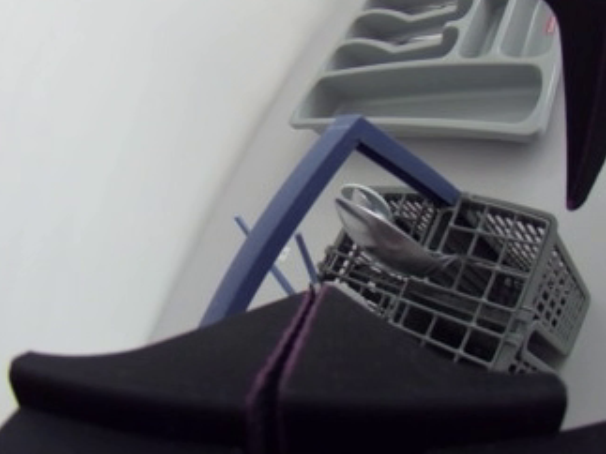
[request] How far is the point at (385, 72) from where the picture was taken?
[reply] Approx. 49 centimetres
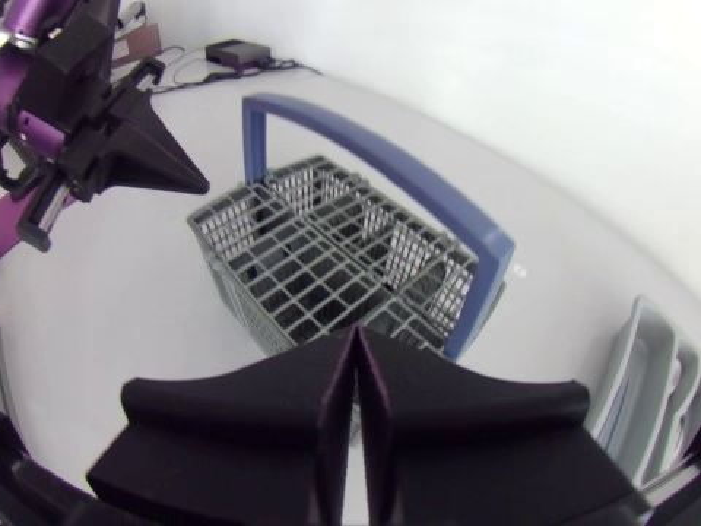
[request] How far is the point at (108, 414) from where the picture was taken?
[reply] Approx. 24 centimetres
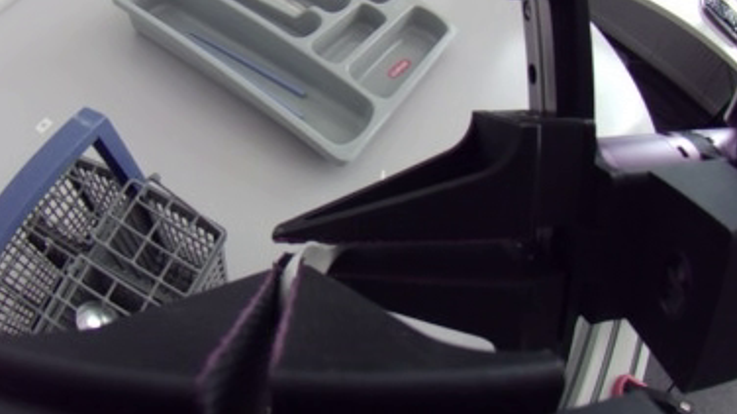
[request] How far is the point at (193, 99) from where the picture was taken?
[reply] Approx. 45 centimetres
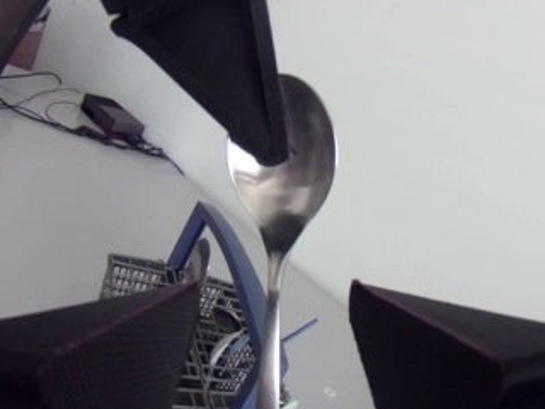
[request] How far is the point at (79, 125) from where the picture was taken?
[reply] Approx. 100 centimetres
